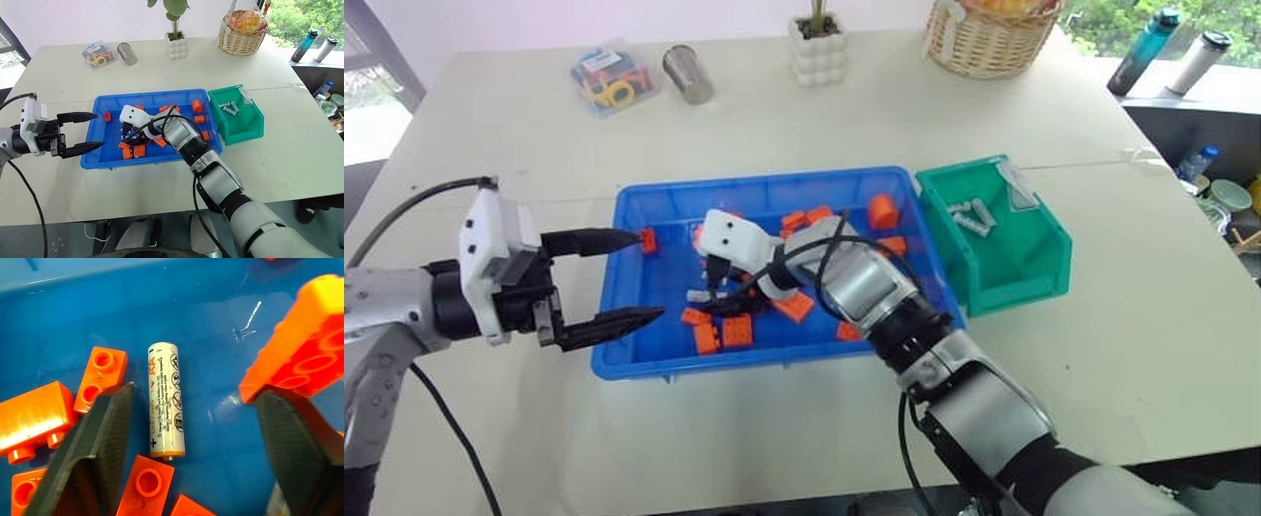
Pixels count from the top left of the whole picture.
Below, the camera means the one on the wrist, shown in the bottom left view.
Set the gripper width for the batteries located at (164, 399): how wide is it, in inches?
0.6 in
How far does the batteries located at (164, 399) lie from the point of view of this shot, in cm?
10.5 cm
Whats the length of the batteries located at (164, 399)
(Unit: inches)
2.1 in
